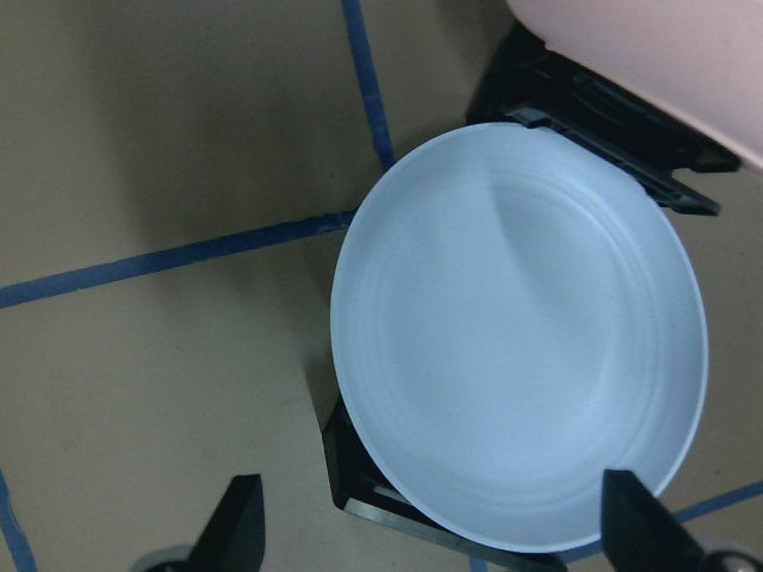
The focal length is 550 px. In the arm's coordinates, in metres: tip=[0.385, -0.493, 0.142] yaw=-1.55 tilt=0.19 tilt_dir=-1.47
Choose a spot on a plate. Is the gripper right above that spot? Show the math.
Plate: pixel (520, 330)
Spot straight below the gripper: (375, 394)
Gap right in the image ≈ 0.084 m
Gap up in the image ≈ 0.019 m
Image right, in the arm's axes = (cos(yaw), sin(yaw)) = (cos(-1.55), sin(-1.55)) = (0.021, -1.000)
Image up, in the arm's axes = (-sin(yaw), cos(yaw)) = (1.000, 0.021)
Move = gap right × image right + gap up × image up = 0.084 × (0.021, -1.000) + 0.019 × (1.000, 0.021) = (0.021, -0.084) m
Goal = tip + move = (0.385, -0.493) + (0.021, -0.084) = (0.406, -0.577) m
Length of the move = √(0.021² + (-0.084)²) = 0.087 m
Lined up (within 0.02 m)? 0.087 ≥ 0.02, so no
